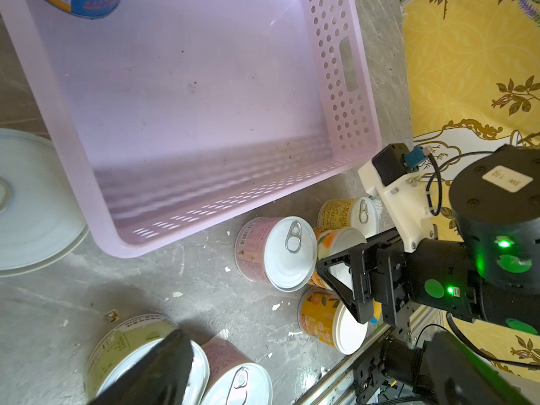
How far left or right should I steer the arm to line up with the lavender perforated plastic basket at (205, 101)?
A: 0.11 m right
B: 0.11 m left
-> B
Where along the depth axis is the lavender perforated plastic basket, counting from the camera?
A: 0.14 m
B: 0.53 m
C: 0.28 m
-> C
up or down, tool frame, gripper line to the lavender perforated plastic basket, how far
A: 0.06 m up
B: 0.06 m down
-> A
